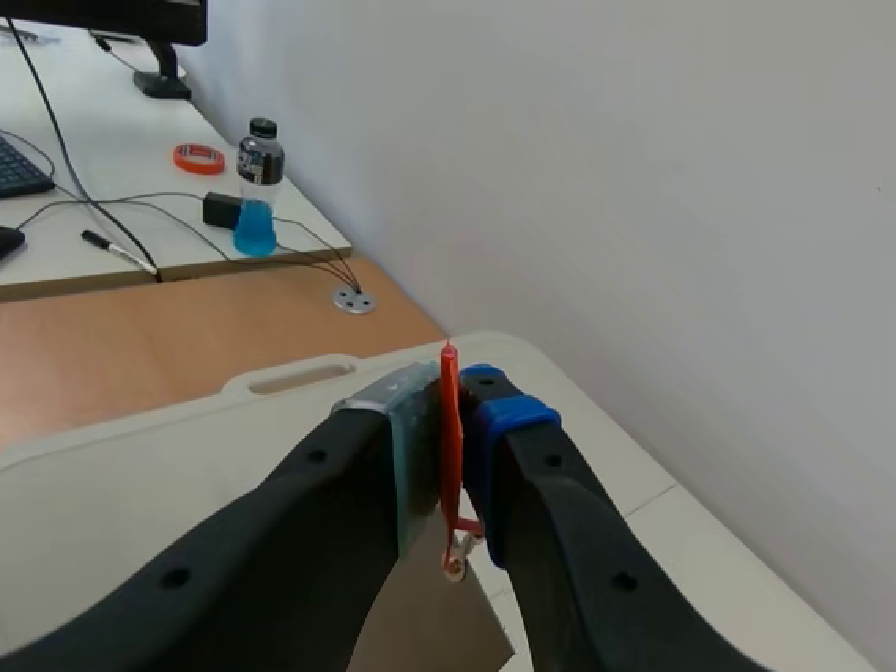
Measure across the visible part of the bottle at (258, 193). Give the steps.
Actual span ≈ 22.6 cm
Endpoints: (255, 256), (263, 119)
Span in pixels = sqrt((263 - 255)^2 + (256 - 119)^2) = 137 px
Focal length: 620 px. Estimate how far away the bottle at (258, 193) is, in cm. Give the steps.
Distance from the camera = focal length * actual span / span in pixels = 620 * 22.6 / 137 = 102.3 cm
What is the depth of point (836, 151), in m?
0.571
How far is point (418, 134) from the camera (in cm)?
98.4
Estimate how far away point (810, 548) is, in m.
0.677
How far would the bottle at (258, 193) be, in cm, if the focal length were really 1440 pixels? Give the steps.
Distance from the camera = focal length * actual span / span in pixels = 1440 * 22.6 / 137 = 237.5 cm
